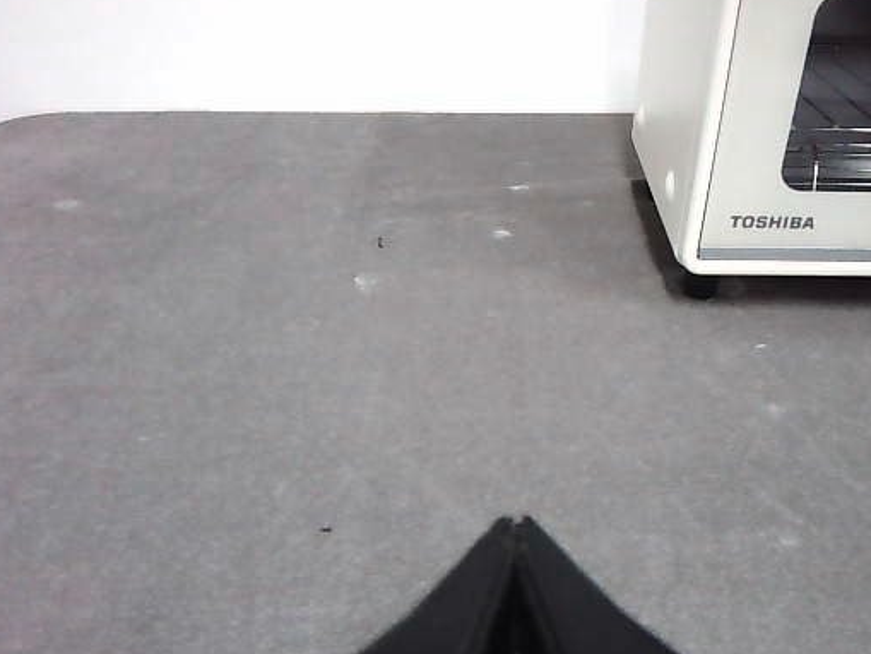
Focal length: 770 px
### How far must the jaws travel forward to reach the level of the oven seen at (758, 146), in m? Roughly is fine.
0.27 meters

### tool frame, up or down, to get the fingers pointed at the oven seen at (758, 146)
up

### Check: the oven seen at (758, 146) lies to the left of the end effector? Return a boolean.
false

